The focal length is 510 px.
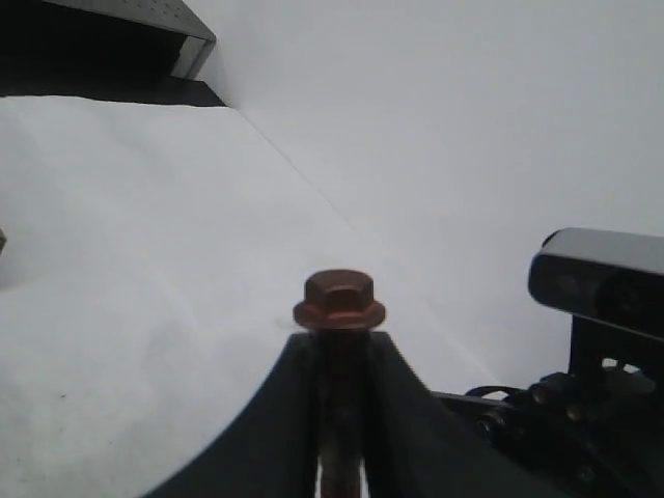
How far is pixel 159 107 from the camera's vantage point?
0.66 meters

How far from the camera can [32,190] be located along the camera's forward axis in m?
0.43

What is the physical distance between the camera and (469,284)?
24.53 inches

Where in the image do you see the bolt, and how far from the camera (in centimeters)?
[338,301], 10.1 centimeters

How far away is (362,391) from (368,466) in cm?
1.3

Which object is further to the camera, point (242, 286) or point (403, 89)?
point (403, 89)

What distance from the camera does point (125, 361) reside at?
1.229 ft

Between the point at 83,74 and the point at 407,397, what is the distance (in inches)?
25.04

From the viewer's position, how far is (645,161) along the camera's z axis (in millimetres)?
501

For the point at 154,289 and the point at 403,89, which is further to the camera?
the point at 403,89

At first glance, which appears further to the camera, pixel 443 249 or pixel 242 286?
pixel 443 249

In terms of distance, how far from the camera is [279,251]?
0.60 metres

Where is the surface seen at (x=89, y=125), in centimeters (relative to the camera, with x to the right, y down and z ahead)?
(-25.5, -10.7, 54.3)

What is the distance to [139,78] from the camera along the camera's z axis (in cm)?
68.3

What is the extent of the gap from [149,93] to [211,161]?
0.13 metres

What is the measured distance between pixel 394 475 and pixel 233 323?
0.42 meters

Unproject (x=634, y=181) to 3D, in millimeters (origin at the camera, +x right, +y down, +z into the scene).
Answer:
(297, -45, 509)

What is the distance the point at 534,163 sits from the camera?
1.833ft
